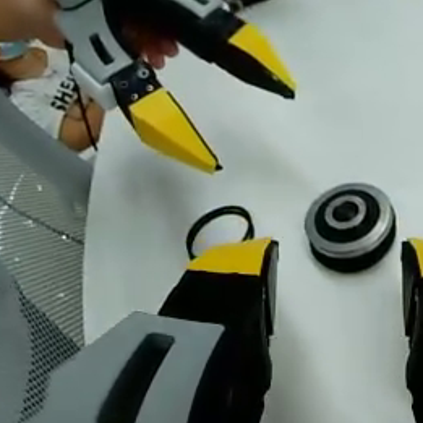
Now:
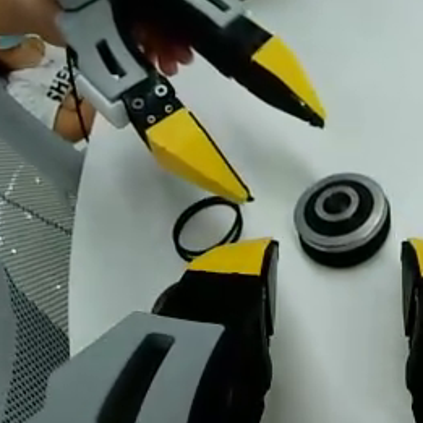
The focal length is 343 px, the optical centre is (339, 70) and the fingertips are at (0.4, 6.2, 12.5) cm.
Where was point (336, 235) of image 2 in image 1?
[345, 242]
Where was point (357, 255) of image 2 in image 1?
[364, 260]
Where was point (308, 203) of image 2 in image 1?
[318, 212]
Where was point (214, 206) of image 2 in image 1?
[226, 216]
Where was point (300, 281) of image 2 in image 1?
[309, 286]
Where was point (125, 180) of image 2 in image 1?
[134, 187]
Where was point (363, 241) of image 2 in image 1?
[370, 247]
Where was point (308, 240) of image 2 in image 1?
[319, 247]
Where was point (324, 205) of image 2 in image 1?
[334, 213]
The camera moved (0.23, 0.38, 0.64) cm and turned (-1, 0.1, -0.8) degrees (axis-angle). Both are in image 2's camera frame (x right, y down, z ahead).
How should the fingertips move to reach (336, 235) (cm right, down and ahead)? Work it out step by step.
Same point in image 1: (345, 242)
Lens distortion: too large to triangulate
Depth by eye ≈ 13.1 cm
Right of the camera ≈ -0.1 cm
Down from the camera ≈ 6.8 cm
Offset = (right, down, depth) − fingertips = (-0.1, 6.8, 13.1) − (0.4, 6.2, 12.5) = (-0.5, 0.6, 0.6) cm
Between the fingers? maybe
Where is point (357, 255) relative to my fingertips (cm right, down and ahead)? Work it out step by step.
Same point in image 1: (364, 260)
Lens distortion: too large to triangulate
Depth by eye ≈ 13.1 cm
Right of the camera ≈ 0.8 cm
Down from the camera ≈ 7.8 cm
Offset = (right, down, depth) − fingertips = (0.8, 7.8, 13.1) − (0.4, 6.2, 12.5) = (0.4, 1.6, 0.6) cm
Between the fingers? maybe
